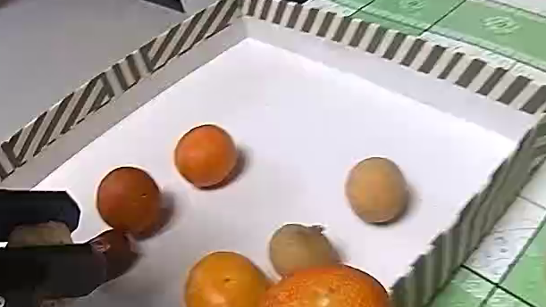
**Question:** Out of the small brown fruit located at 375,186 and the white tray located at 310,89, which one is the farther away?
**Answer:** The white tray

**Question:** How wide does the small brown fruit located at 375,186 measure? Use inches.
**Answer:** ~1.0 in

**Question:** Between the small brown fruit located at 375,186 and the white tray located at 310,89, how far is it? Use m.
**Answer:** ~0.111 m

